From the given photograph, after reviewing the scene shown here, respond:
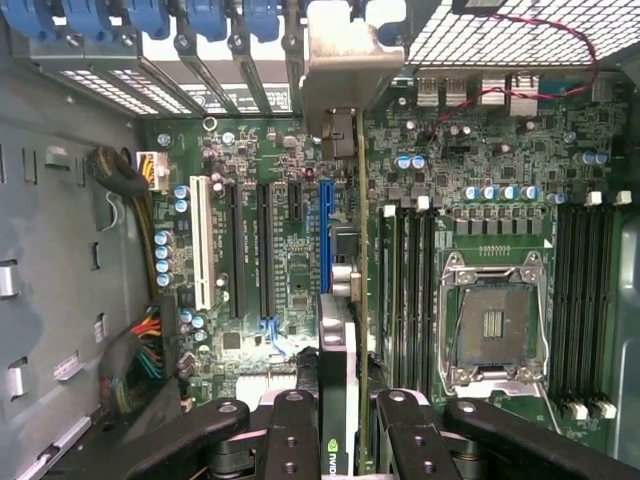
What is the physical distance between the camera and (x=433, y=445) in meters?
0.082

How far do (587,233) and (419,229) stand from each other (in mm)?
118

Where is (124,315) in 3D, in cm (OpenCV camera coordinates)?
(-11.6, 4.2, 23.3)

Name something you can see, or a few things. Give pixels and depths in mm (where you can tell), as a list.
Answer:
- silver metal bracket [345, 59]
- green motherboard [290, 271]: 267 mm
- thin flat gpu [338, 330]
- open computer case [60, 299]: 175 mm

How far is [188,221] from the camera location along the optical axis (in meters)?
0.258

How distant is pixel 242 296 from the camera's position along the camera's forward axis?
0.265 meters

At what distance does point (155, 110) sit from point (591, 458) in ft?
0.813

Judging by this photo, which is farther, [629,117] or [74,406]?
[629,117]

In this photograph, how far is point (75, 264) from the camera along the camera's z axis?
0.612ft

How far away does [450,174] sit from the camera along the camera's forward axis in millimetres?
263

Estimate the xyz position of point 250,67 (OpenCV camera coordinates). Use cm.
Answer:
(-2.9, -7.4, 16.4)

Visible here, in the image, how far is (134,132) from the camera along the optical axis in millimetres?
248

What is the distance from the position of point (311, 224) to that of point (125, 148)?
0.124m

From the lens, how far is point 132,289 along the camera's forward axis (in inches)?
9.63

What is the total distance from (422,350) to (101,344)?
0.201 meters

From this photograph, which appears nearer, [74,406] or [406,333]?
[74,406]

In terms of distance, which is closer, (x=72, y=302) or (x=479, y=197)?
(x=72, y=302)

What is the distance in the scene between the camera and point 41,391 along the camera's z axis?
6.30 inches
